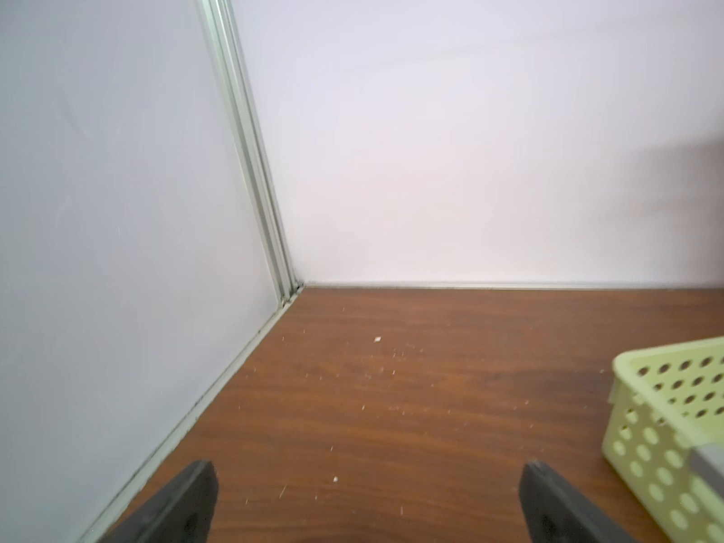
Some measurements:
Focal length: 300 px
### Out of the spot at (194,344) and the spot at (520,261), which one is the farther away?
The spot at (520,261) is the more distant one.

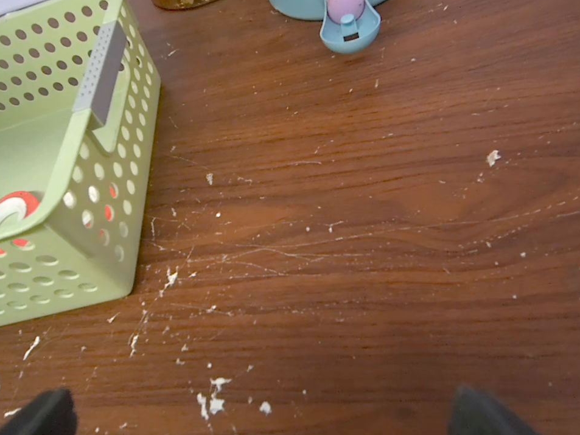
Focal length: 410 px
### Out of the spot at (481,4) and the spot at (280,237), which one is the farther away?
The spot at (481,4) is the more distant one.

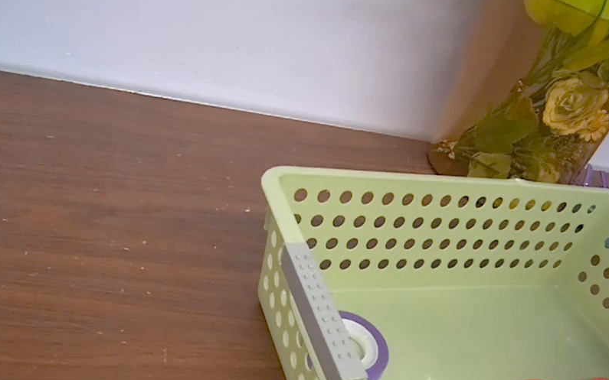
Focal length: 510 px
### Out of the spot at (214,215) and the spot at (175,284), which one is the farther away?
The spot at (214,215) is the more distant one.

